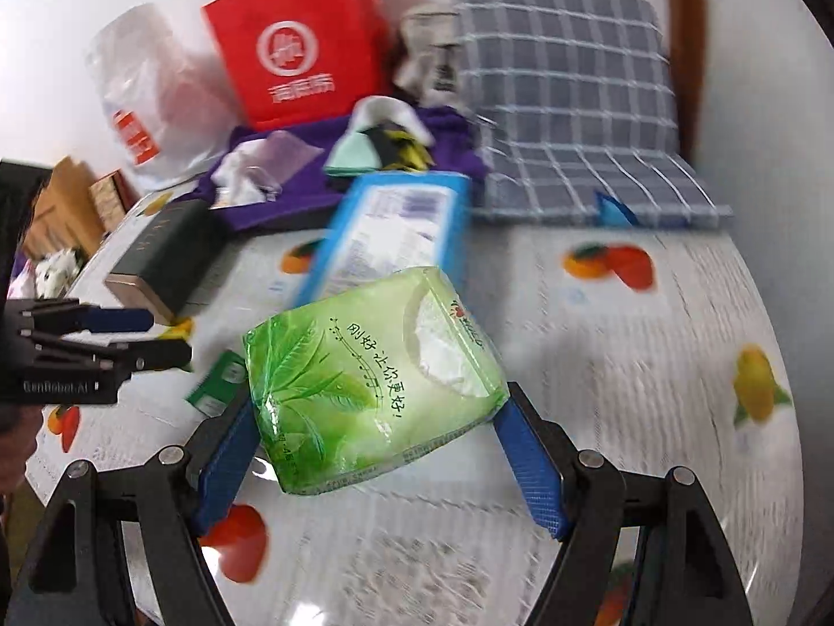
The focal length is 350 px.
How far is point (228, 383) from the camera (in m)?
0.238
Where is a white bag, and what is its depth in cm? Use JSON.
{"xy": [145, 96], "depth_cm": 37.7}
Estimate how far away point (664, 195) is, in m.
0.244
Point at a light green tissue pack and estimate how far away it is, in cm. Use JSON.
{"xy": [374, 379], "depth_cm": 9.9}
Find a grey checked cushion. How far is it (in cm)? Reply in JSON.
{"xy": [563, 91], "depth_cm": 31.0}
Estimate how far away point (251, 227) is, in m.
0.350
